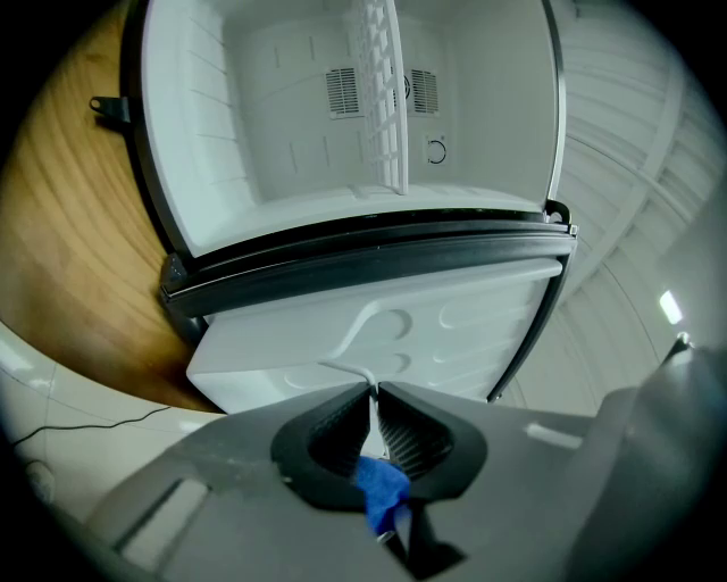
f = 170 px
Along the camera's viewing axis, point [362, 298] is 11.8 centimeters out.
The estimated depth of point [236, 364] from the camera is 8.6 centimeters.
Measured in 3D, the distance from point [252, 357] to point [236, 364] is 1.2 centimeters.
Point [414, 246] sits 11.8 centimeters from the camera.
